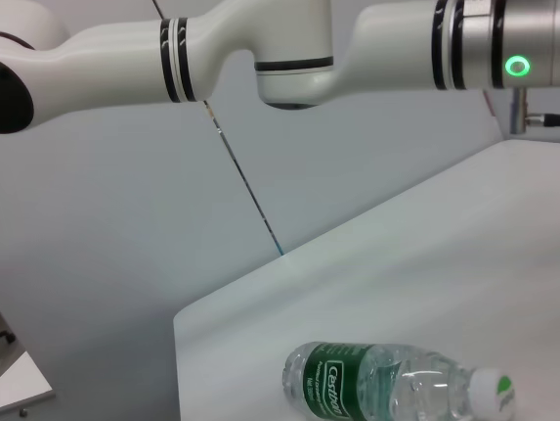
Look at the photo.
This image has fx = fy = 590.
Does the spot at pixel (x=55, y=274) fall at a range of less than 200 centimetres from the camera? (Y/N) Y
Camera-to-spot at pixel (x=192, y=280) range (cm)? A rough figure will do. 88
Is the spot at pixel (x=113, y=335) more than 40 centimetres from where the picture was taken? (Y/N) Y
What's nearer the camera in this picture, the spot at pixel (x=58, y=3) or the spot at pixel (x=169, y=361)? spot at pixel (x=58, y=3)
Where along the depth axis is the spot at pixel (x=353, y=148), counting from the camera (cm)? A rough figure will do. 90
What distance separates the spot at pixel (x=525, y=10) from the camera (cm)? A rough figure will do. 37
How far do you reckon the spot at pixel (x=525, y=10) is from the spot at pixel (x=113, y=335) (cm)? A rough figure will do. 71
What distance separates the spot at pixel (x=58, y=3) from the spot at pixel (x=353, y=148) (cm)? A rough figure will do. 45
